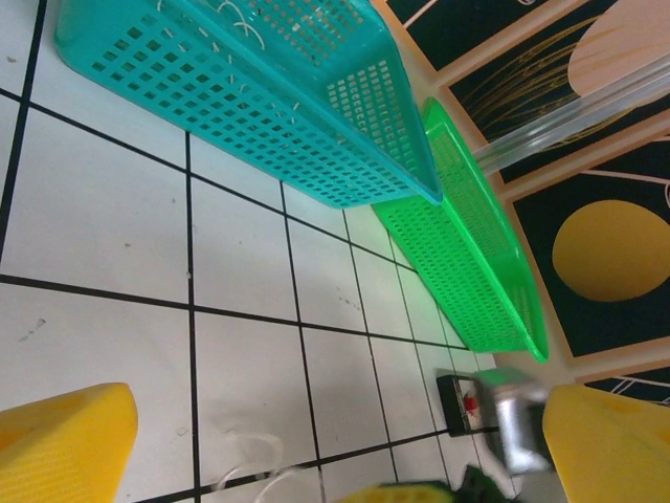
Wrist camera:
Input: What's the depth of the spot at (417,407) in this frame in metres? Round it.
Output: 0.43
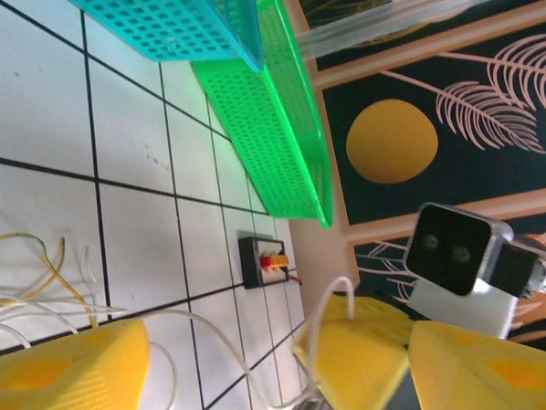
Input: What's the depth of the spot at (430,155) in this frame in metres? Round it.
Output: 0.72
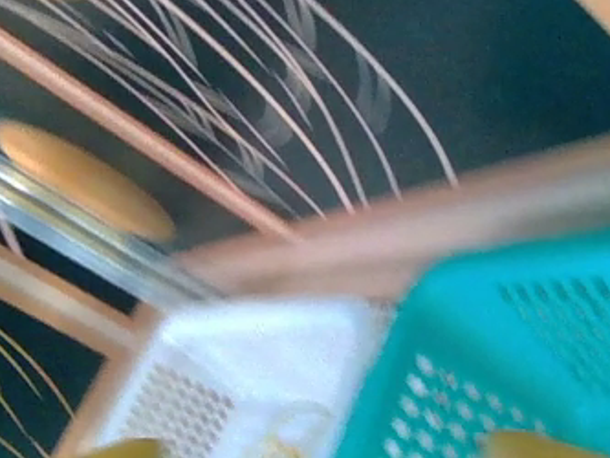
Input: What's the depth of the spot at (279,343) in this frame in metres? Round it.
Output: 0.53
